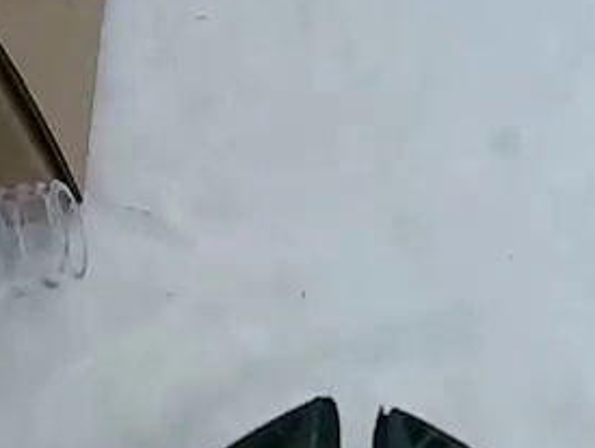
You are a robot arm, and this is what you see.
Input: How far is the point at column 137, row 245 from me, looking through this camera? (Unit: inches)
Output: 9.1 in
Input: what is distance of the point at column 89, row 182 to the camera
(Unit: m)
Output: 0.242 m
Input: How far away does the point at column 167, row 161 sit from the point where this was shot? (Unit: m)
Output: 0.245 m
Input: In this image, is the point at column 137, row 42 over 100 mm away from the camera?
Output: yes
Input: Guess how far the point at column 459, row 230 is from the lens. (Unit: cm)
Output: 22.7 cm
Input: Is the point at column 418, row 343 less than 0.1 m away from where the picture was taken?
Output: no
